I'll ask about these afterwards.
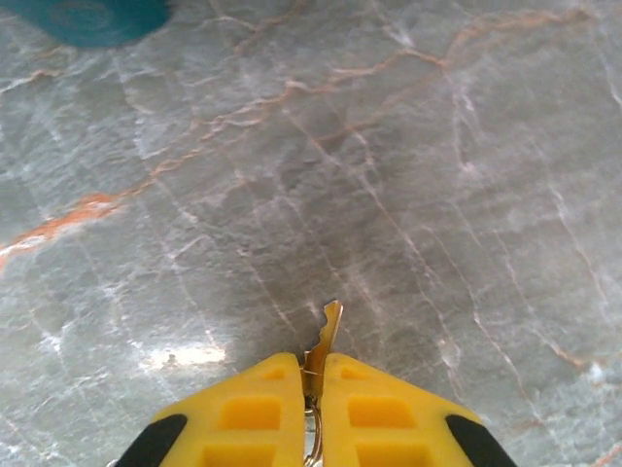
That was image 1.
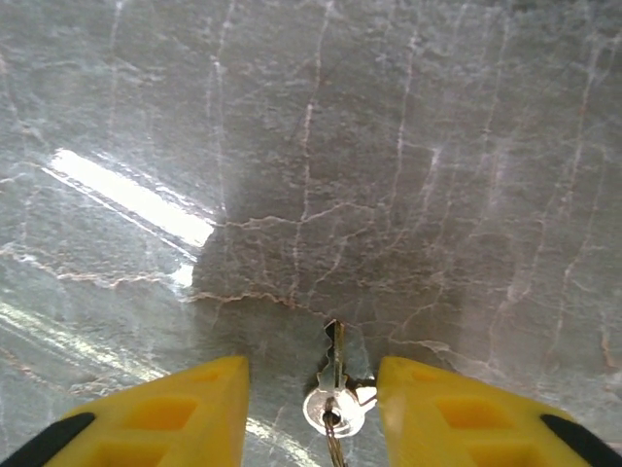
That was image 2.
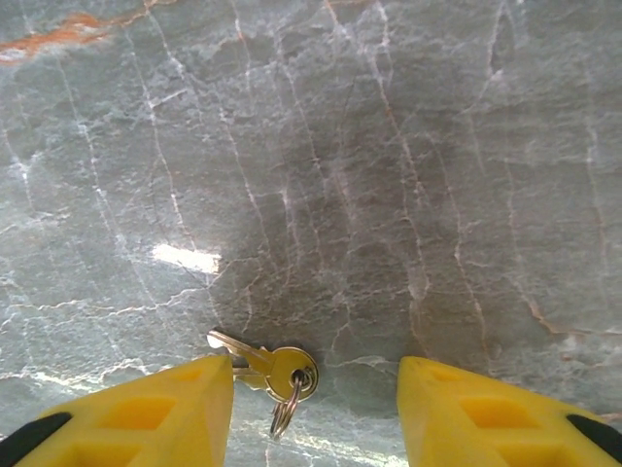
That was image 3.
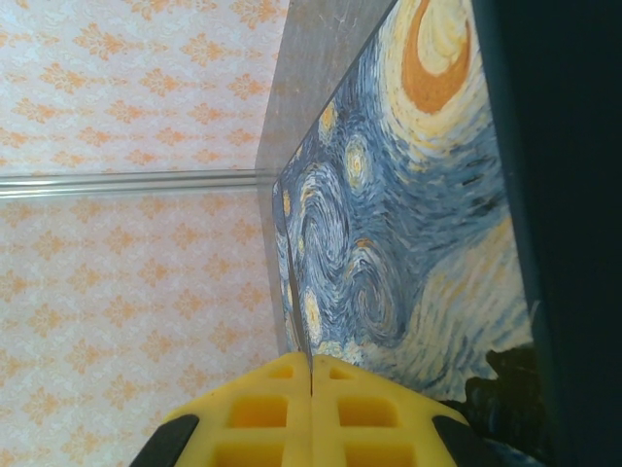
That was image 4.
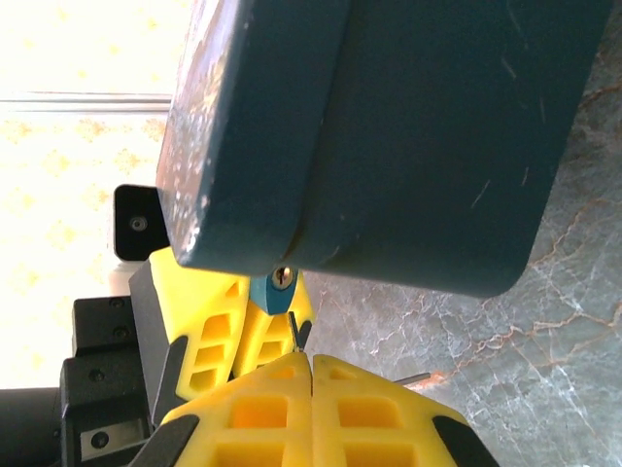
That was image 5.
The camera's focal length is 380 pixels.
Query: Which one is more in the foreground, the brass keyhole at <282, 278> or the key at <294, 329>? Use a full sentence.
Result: Weighing the brass keyhole at <282, 278> against the key at <294, 329> for camera distance, the nearer is the brass keyhole.
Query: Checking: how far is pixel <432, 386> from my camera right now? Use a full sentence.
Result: Relative to the camera, pixel <432, 386> sits at a depth of 178mm.
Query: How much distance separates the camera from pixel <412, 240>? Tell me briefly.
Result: The z-distance from the camera to pixel <412, 240> is 72mm.
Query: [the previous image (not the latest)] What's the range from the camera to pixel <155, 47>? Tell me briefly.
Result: Pixel <155, 47> is at a depth of 488mm.
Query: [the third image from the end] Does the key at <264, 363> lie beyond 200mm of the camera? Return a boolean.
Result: false
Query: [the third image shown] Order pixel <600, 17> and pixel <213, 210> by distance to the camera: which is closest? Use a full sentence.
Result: Between pixel <600, 17> and pixel <213, 210>, the one closer to the camera is pixel <600, 17>.
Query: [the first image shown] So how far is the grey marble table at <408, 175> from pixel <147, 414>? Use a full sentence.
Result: As the crow flies, the grey marble table at <408, 175> to pixel <147, 414> is 91mm.
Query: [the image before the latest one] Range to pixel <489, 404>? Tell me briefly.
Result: The camera is separated from pixel <489, 404> by 65mm.
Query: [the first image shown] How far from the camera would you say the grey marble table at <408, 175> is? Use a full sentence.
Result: The grey marble table at <408, 175> is at a depth of 86mm.
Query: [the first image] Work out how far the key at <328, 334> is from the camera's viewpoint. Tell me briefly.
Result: The key at <328, 334> is at a depth of 93mm.
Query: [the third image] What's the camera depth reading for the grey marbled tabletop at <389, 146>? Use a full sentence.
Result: The grey marbled tabletop at <389, 146> is at a depth of 78mm.
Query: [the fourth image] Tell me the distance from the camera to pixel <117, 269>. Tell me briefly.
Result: Pixel <117, 269> lies at roughly 736mm from the camera.
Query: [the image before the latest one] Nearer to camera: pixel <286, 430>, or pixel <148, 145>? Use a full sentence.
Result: In the comparison between pixel <286, 430> and pixel <148, 145>, the closer to the camera is pixel <286, 430>.
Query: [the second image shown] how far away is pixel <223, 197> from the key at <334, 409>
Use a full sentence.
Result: Taking depth into account, the key at <334, 409> and pixel <223, 197> are 59mm apart.
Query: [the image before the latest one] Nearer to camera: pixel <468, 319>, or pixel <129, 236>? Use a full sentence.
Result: Weighing pixel <468, 319> against pixel <129, 236> for camera distance, the nearer is pixel <468, 319>.
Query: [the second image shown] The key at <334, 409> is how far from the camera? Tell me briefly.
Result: The key at <334, 409> lies at roughly 96mm from the camera.
